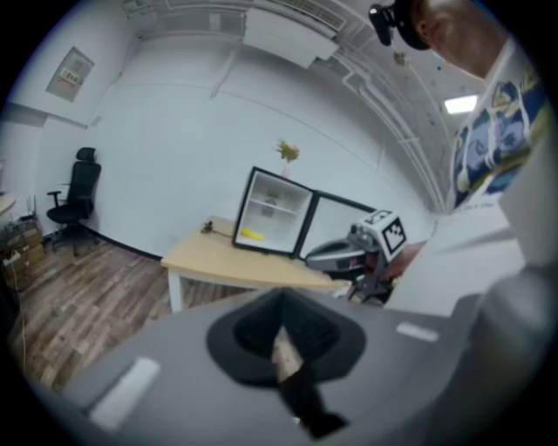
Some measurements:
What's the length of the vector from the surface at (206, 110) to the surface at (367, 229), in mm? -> 1823 millimeters
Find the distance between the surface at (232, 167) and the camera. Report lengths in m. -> 1.298 meters
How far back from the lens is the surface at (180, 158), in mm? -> 1097 millimeters
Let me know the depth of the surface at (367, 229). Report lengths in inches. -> 8.6 inches
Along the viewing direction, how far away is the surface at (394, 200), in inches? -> 91.3 inches
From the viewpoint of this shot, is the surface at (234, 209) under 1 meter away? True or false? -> false
